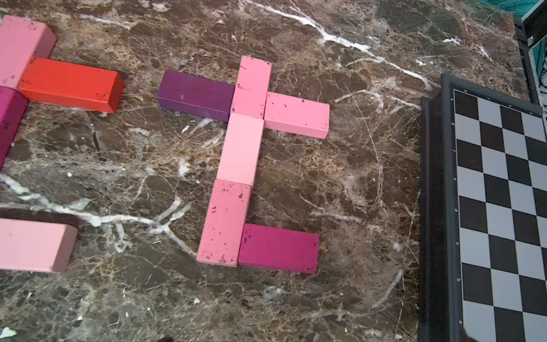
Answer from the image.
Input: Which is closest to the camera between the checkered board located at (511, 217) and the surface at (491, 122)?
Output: The checkered board located at (511, 217)
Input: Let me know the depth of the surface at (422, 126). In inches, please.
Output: 11.3 in
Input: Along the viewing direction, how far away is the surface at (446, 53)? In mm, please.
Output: 335 mm
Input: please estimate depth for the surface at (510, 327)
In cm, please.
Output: 18.2 cm
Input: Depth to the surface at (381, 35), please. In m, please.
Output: 0.332 m
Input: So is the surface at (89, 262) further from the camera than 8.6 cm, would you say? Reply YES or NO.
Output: YES
